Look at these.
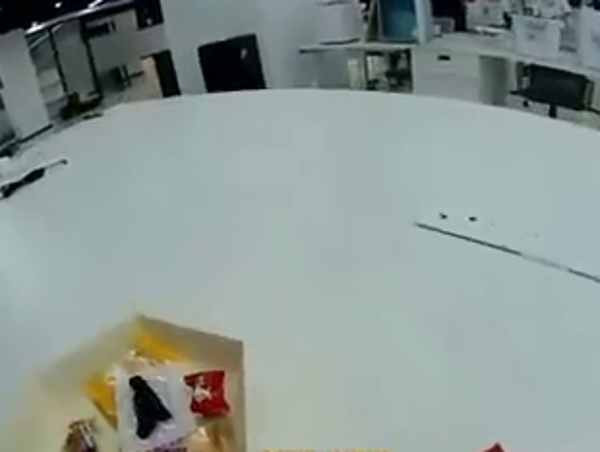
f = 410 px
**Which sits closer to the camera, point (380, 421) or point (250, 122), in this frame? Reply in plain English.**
Point (380, 421) is in front.

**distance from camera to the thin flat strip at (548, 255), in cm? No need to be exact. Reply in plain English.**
Approximately 37 centimetres.

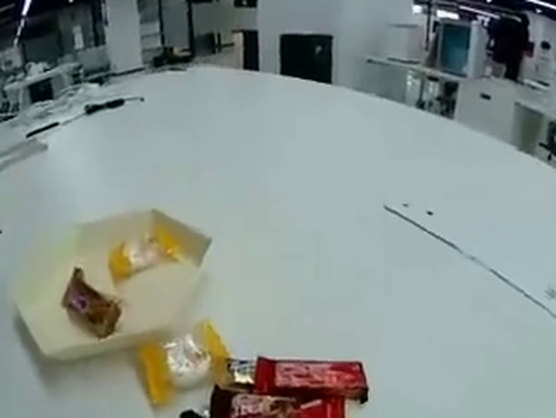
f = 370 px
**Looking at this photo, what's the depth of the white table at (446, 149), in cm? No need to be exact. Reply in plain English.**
Its depth is about 74 centimetres.

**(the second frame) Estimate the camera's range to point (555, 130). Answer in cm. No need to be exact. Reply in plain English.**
About 240 centimetres.

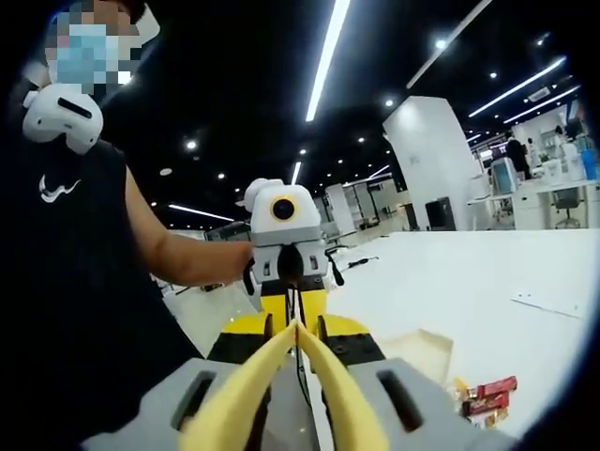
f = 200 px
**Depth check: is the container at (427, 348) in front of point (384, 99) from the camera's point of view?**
Yes

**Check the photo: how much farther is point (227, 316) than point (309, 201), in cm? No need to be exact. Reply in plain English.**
306 centimetres, approximately.

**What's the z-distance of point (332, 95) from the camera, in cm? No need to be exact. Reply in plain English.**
Estimated at 239 centimetres.

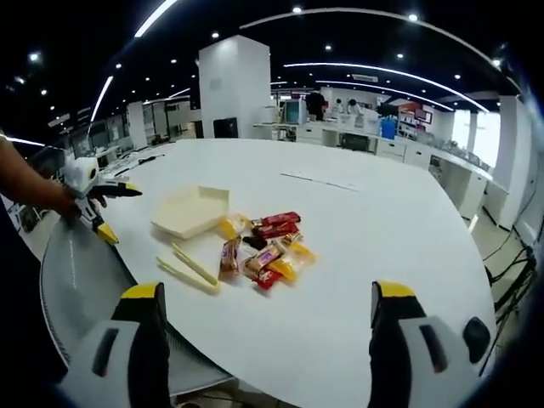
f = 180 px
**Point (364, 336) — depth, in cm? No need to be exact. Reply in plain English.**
Its depth is about 17 centimetres.

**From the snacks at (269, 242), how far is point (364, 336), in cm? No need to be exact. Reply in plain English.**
Roughly 24 centimetres in a straight line.

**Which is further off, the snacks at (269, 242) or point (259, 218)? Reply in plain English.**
Point (259, 218) is the more distant one.

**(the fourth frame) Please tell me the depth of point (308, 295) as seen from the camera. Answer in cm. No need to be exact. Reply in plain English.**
About 24 centimetres.

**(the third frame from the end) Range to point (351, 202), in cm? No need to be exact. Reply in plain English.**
51 centimetres, roughly.

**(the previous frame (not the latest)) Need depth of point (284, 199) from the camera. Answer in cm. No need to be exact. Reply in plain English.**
It's roughly 20 centimetres from the lens.

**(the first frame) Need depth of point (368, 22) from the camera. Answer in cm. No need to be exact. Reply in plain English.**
Depth: 238 centimetres.

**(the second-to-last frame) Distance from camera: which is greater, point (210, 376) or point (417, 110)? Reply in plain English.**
Point (417, 110) is the farther one.

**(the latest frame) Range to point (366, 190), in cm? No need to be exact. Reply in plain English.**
It's roughly 54 centimetres from the lens.

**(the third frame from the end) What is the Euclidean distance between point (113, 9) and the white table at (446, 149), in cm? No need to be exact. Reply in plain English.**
Around 638 centimetres, point to point.

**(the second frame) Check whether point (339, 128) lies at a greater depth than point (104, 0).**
No

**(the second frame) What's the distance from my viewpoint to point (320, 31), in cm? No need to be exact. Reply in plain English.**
Roughly 279 centimetres.

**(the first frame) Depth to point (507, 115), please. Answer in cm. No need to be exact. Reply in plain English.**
Maybe 82 centimetres.

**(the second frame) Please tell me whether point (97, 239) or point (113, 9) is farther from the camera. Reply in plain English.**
Point (113, 9) is further.

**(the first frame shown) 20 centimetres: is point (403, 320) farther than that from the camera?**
Yes

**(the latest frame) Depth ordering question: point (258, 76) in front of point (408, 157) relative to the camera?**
No

